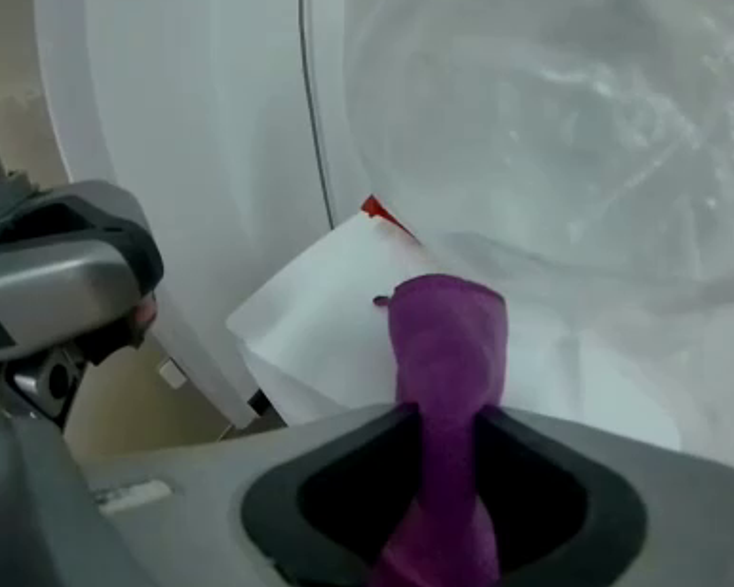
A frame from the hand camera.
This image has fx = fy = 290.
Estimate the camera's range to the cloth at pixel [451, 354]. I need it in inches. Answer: Around 4.2 inches.
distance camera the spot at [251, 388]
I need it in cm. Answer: That's 87.6 centimetres.
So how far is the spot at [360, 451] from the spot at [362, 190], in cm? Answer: Approximately 38.7 centimetres.
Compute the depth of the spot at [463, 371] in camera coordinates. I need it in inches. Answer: Looks like 4.1 inches.
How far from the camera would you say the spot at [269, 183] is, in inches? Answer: Roughly 20.3 inches.
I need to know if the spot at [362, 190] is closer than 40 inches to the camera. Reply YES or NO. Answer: YES.
